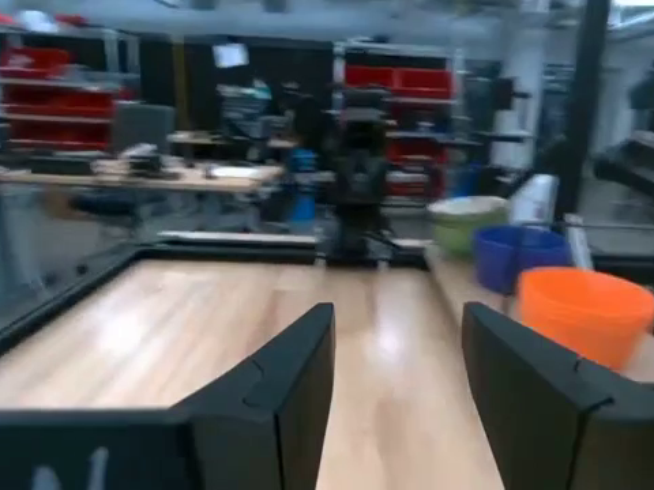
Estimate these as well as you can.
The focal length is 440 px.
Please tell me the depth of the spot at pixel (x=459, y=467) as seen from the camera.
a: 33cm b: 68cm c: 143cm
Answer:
a
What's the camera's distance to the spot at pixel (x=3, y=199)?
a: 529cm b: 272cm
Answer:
b
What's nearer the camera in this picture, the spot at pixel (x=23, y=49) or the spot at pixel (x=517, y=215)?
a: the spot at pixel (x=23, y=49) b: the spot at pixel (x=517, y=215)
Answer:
b
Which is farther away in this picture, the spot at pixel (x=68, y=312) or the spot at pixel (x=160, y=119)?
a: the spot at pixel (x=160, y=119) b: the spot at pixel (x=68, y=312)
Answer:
a
